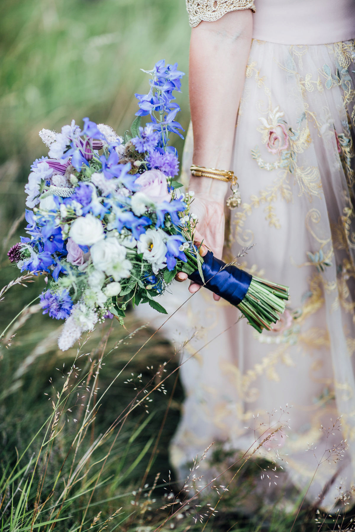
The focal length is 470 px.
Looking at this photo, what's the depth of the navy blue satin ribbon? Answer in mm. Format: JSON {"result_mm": 720}
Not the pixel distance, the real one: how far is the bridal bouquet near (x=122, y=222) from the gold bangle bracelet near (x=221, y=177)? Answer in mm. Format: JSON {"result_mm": 323}
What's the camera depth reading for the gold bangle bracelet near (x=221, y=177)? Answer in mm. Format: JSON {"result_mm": 834}
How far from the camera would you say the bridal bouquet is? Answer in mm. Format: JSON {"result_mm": 564}
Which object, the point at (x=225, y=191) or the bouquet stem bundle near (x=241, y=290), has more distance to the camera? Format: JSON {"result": "point at (x=225, y=191)"}
